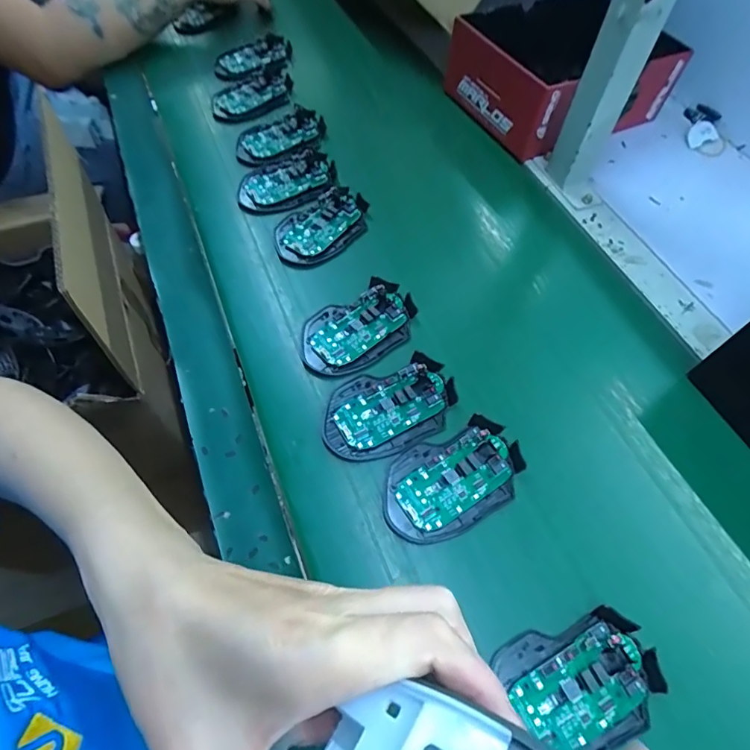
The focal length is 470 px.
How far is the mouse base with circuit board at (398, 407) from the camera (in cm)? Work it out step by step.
Opposite edges: (323, 438), (454, 382)
Real size ≈ 11.9 cm
Size in pixels = √((454 - 323)² + (438 - 382)²) = 142 px
Distance = focal length · real size / size in pixels = 470 · 11.9 / 142 = 39.4 cm
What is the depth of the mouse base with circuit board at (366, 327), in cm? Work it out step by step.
Opposite edges: (303, 364), (411, 296)
Real size ≈ 11.8 cm
Size in pixels = √((411 - 303)² + (364 - 296)²) = 128 px
Distance = focal length · real size / size in pixels = 470 · 11.8 / 128 = 43.3 cm
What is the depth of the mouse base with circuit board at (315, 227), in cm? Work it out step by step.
Opposite edges: (278, 256), (366, 201)
Real size ≈ 11.1 cm
Size in pixels = √((366 - 278)² + (256 - 201)²) = 104 px
Distance = focal length · real size / size in pixels = 470 · 11.1 / 104 = 50.2 cm
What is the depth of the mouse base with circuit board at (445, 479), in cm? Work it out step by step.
Opposite edges: (384, 519), (519, 446)
Real size ≈ 11.9 cm
Size in pixels = √((519 - 384)² + (519 - 446)²) = 153 px
Distance = focal length · real size / size in pixels = 470 · 11.9 / 153 = 36.6 cm
